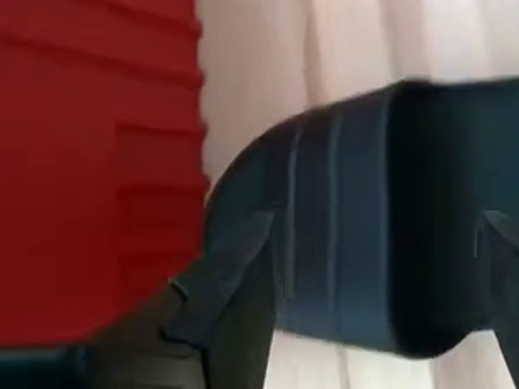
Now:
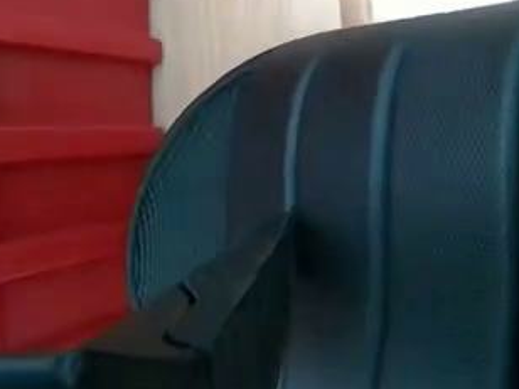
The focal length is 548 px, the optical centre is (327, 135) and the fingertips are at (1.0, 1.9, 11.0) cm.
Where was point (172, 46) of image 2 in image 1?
[214, 124]
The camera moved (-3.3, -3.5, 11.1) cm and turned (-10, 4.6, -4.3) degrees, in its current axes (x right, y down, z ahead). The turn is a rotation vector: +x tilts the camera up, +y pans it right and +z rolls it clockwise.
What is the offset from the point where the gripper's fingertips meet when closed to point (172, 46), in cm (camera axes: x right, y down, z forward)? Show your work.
In image 1: (214, 124)
Lens distortion: small
With the camera's turn undone = (214, 124) rotated by (10, -4.6, 4.3) degrees = (169, 15)
Disparity in y = 15 - 46 = -31 px
Pixels from centre = 15 - 135 = -120 px
Depth = (focal length * move down - pixels from centre * move ahead) / disparity = (548 * (-3.5) - (-120) * 11.1) / (-31) = (-1918 - (-1332)) / (-31) = -586 / (-31) = 18.9 cm
Right of the camera = (x - centre x) * depth / focal length = (172 - 327) * 18.9 / 548 = -5.3 cm
Down from the camera = (y - centre y) * depth / focal length = (46 - 135) * 18.9 / 548 = -3.1 cm
Offset = (right, down, depth) - fingertips = (-5.3, -3.1, 18.9) - (1.0, 1.9, 11.0) = (-6.3, -5.0, 7.9) cm
Would the fingertips close on that exact spot? no
